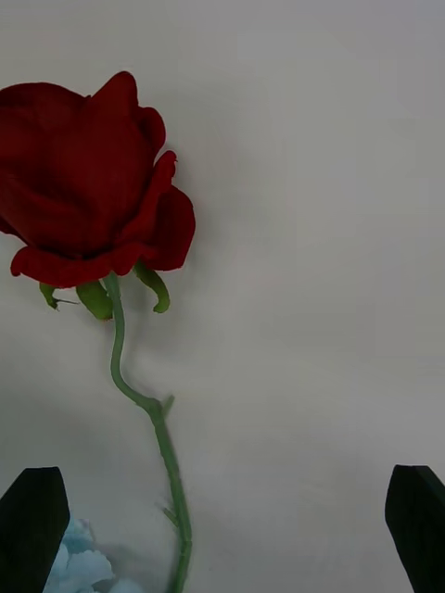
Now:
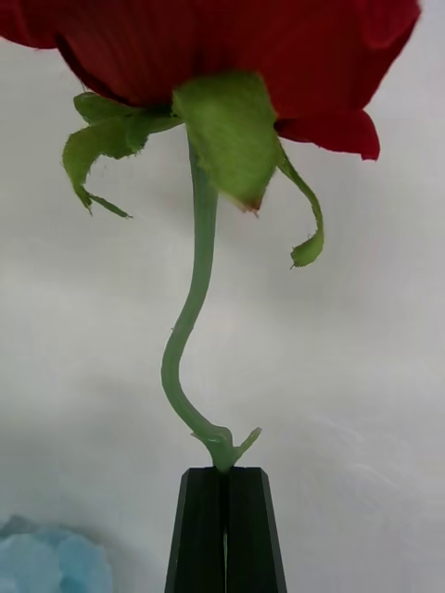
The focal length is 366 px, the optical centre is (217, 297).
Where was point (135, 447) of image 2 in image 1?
[121, 437]
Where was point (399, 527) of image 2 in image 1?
[339, 548]
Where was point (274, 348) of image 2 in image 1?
[257, 369]
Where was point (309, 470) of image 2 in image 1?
[269, 482]
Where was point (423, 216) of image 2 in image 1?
[395, 280]
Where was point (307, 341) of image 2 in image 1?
[285, 368]
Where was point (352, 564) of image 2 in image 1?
[294, 577]
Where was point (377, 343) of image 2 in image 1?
[344, 379]
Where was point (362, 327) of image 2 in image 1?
[332, 364]
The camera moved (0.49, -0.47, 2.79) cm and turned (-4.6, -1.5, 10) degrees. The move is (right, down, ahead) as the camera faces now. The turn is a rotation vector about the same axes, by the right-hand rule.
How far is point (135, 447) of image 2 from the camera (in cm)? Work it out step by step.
Match in image 1: (121, 437)
Lens distortion: small
Corrected for the turn = (121, 437) rotated by (4.6, 1.5, -10) degrees = (156, 417)
Parallax in y = 417 − 447 = -30 px
Pixels from centre = 417 − 297 = 120 px
Depth = (focal length × move down − pixels from centre × move ahead) ÷ parallax = (366 × (-0.47) − 120 × 2.79) ÷ (-30) = (-172.02 − 334.8) ÷ (-30) = -506.82 ÷ (-30) = 16.9 cm
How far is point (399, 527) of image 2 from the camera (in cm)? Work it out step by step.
Match in image 1: (339, 548)
Lens distortion: small
Corrected for the turn = (339, 548) rotated by (4.6, 1.5, -10) degrees = (382, 485)
Parallax in y = 485 − 527 = -42 px
Pixels from centre = 485 − 297 = 188 px
Depth = (focal length × move down − pixels from centre × move ahead) ÷ parallax = (366 × (-0.47) − 188 × 2.79) ÷ (-42) = (-172.02 − 524.52) ÷ (-42) = -696.54 ÷ (-42) = 16.6 cm
